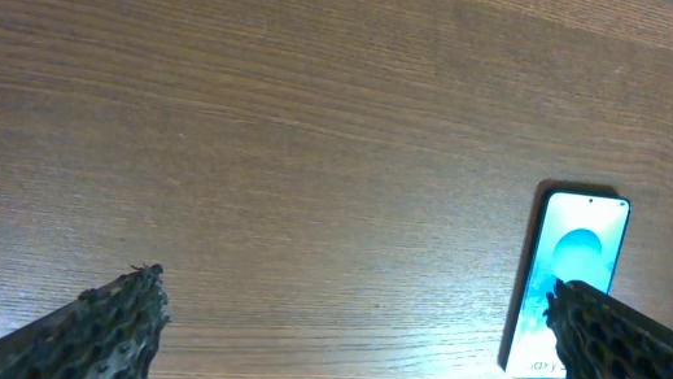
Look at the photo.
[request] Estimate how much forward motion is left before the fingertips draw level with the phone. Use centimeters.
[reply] 19.5
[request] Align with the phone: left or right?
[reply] right
